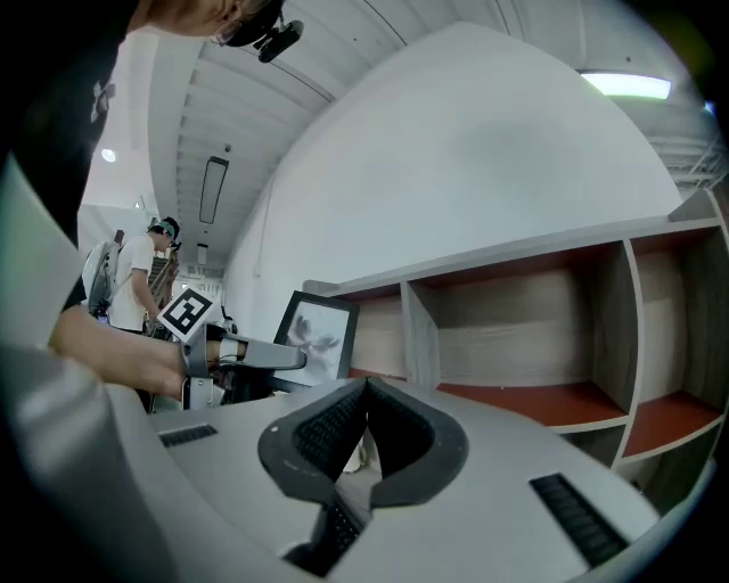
The distance between the lens and the spot at pixel (341, 256) is 59.0 centimeters.
Depth-wise, of the spot at pixel (499, 339) and the spot at pixel (264, 284), the nearer is the spot at pixel (499, 339).
The image puts the spot at pixel (471, 207) at a depth of 32.4 centimeters.
The estimated distance from the spot at pixel (431, 170) to the spot at pixel (264, 284) is 122.4 centimeters.
The spot at pixel (396, 232) is at a depth of 44.8 centimeters.
The spot at pixel (221, 232) sits 264.4 centimeters from the camera.
Looking through the camera, the spot at pixel (431, 170) is about 39.1 centimeters away.
